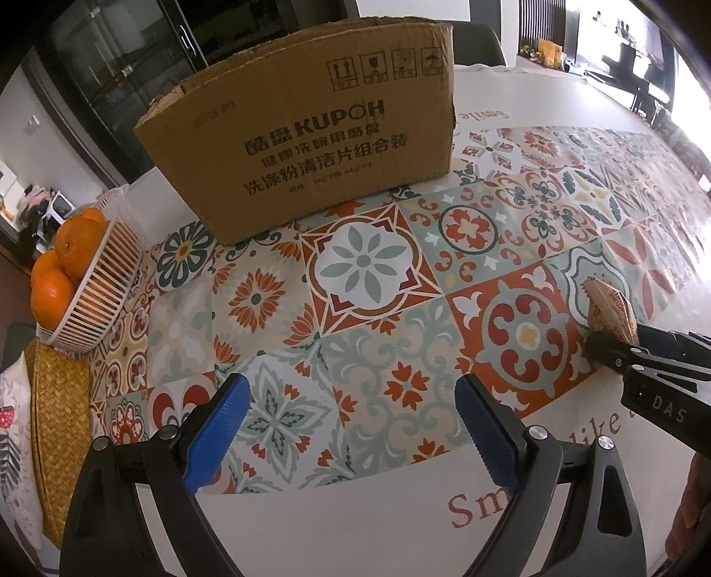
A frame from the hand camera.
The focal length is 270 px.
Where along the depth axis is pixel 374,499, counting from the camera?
Depth: 13.8 cm.

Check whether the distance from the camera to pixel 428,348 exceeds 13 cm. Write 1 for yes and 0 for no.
1

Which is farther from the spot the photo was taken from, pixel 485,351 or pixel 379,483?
It's pixel 485,351.

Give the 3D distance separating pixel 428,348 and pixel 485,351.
~4.0 cm

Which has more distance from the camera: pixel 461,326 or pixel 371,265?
Pixel 371,265 is the more distant one.

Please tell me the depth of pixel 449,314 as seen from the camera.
I'd estimate 18.1 cm.

